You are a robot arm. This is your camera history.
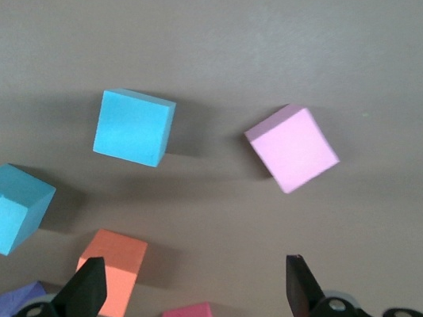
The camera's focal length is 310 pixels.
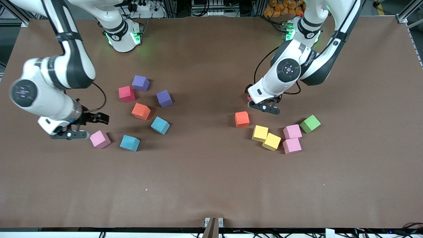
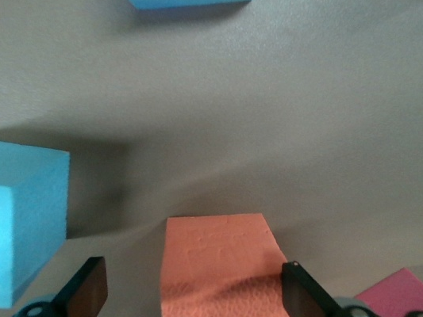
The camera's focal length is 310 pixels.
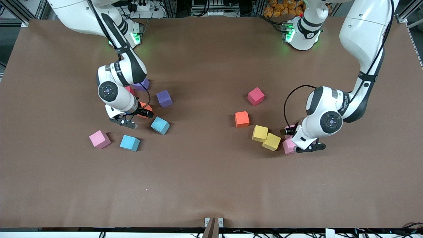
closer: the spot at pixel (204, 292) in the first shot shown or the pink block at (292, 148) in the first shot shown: the pink block at (292, 148) in the first shot shown
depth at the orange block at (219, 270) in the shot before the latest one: 0.14 meters
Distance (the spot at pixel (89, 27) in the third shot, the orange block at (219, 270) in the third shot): 0.14 meters
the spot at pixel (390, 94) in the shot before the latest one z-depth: 0.18 meters
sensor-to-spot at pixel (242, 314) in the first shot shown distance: 0.39 meters
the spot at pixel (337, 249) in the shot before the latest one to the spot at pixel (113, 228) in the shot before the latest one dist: 0.15 meters
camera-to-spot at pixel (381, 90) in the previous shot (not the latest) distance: 0.17 meters
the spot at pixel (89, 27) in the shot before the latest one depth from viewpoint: 0.16 meters
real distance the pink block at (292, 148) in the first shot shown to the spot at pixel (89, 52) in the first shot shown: 0.23 meters
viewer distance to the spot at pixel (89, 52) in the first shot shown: 0.32 meters
